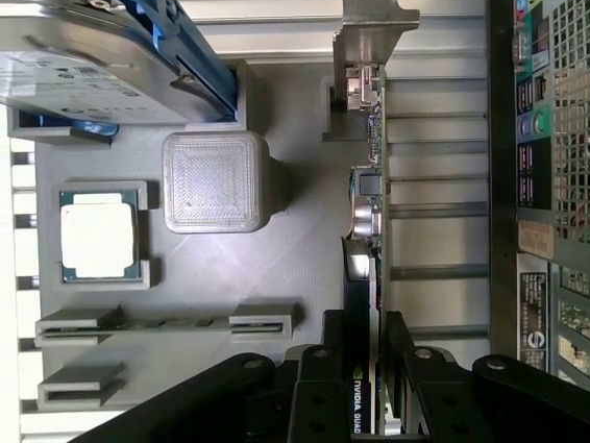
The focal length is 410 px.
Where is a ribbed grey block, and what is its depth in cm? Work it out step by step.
Position in the image: (214, 182)
Edge pixels: (163, 183), (269, 181)
Size in pixels = sqrt((269 - 163)**2 + (183 - 181)**2) = 106 px
Real size ~ 3.0 cm
Depth = focal length * real size / size in pixels = 410 * 3.0 / 106 = 11.6 cm
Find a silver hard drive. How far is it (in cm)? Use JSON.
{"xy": [84, 58], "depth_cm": 13.7}
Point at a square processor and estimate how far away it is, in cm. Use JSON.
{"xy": [99, 240], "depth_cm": 23.8}
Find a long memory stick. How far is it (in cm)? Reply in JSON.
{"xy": [157, 323], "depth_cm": 24.5}
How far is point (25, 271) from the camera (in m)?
0.259
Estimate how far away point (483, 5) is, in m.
0.258
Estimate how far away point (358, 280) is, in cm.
15.1
